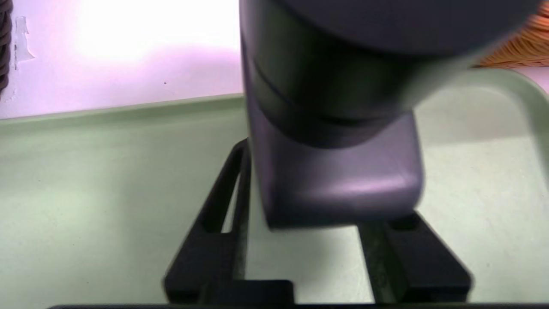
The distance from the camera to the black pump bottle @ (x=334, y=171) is 2.9 inches.
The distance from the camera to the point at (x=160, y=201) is 6.0 inches.
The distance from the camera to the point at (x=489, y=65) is 6.5 inches.
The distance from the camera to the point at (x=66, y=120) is 6.2 inches.
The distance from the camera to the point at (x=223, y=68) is 6.8 inches.
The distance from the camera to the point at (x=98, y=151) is 6.2 inches.
